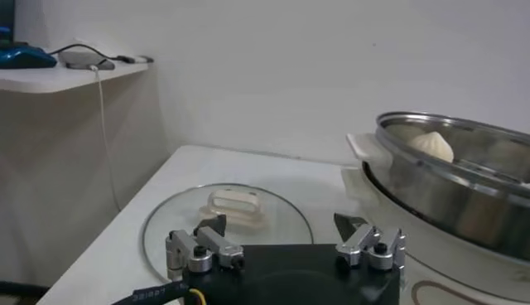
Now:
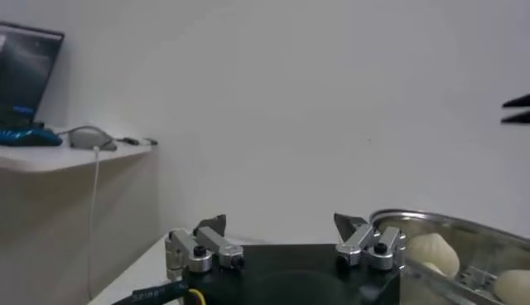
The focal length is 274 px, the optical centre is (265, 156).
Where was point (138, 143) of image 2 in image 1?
[134, 61]
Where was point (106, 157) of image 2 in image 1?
[107, 76]
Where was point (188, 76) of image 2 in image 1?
out of view
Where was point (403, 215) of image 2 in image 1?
[407, 117]
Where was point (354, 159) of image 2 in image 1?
[357, 66]
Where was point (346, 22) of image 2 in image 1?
out of view
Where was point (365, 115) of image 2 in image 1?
[371, 16]
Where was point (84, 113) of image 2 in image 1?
[67, 30]
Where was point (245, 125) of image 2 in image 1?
[244, 34]
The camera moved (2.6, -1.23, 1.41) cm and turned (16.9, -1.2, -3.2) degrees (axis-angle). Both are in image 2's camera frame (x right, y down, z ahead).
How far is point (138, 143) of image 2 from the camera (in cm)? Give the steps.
Same point in image 1: (134, 61)
Lens distortion: small
Corrected for the turn = (134, 61) rotated by (-16.9, 1.2, 3.2) degrees = (151, 139)
Disparity in x = 151 − 138 = 13 px
Pixels from centre = 151 − 265 = -114 px
Depth = (focal length × move right − pixels from centre × move ahead) / disparity = (274 × 2.6 − (-114) × 1.41) / 13 = (712.4 − (-160.74)) / 13 = 873.14 / 13 = 67.2 cm
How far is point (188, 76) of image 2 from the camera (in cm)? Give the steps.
Same point in image 1: out of view, so can't triangulate
Depth by eye ≈ 71.8 cm
